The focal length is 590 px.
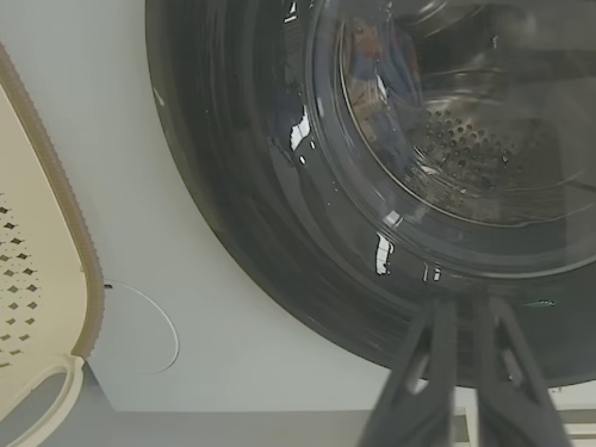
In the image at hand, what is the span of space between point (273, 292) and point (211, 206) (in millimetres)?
82

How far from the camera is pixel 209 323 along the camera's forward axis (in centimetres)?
57.5

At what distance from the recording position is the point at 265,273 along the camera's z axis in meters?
0.466

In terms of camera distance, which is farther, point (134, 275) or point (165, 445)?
point (165, 445)

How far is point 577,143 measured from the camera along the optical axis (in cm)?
39.5

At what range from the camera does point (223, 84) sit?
42.1 cm

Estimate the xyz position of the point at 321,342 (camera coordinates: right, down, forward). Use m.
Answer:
(0.022, 0.108, 0.544)

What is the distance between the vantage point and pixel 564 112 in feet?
1.284

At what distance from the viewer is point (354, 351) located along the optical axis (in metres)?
0.494

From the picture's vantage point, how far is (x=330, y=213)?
0.463 m

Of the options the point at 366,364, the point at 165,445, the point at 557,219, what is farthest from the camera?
the point at 165,445

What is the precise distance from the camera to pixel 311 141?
0.444 metres

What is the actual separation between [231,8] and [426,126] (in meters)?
0.155

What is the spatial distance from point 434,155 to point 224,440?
0.646 meters

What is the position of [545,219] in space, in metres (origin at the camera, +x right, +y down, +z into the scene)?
(0.188, -0.002, 0.423)

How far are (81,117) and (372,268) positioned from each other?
0.255 meters

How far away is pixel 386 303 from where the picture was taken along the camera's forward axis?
18.52 inches

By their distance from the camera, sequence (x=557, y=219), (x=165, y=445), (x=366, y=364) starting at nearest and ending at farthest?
(x=557, y=219), (x=366, y=364), (x=165, y=445)

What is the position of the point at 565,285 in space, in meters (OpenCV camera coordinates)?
(0.206, 0.051, 0.424)

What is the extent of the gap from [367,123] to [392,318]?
0.158 meters

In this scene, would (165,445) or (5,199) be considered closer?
(5,199)

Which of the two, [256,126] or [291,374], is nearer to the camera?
[256,126]

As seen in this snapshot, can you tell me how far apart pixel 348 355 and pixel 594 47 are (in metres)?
0.341
